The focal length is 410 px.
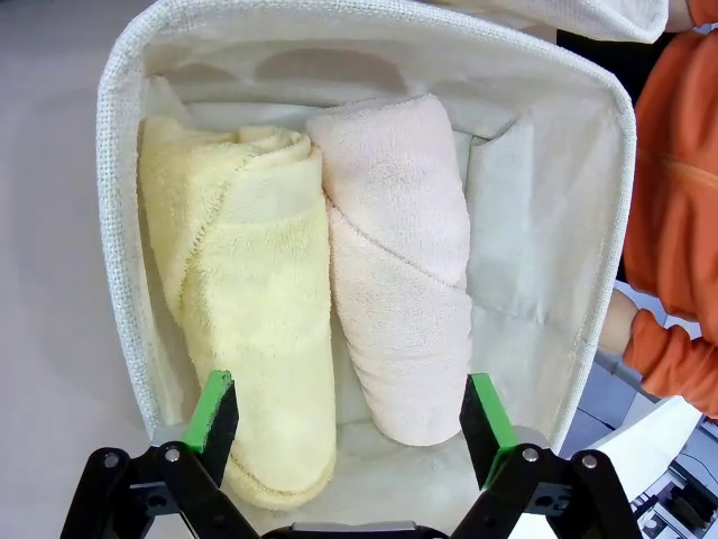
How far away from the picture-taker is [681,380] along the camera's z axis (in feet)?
1.23

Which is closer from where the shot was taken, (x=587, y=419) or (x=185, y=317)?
(x=185, y=317)

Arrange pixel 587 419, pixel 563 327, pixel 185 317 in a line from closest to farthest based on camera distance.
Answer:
pixel 185 317 → pixel 563 327 → pixel 587 419

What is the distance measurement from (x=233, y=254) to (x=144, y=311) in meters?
0.05

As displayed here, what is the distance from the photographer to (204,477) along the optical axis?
0.264 feet

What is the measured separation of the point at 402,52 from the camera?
14.7 centimetres

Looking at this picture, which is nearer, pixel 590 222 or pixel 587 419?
pixel 590 222

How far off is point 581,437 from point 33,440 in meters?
2.33

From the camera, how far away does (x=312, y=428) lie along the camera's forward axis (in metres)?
0.21

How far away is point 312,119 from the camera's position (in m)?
0.18

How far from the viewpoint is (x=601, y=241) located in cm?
19.4

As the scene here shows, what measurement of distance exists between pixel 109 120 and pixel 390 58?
0.12 m

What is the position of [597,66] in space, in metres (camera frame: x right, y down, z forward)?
(0.103, -0.092, 0.138)

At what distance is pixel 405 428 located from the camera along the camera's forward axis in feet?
0.81

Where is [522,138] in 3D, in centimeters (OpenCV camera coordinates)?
(10.0, -8.6, 22.7)

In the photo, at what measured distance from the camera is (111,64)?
0.264ft

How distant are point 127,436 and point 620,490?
11.45 inches

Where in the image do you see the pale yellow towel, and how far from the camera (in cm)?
(248, 338), 16.7 cm
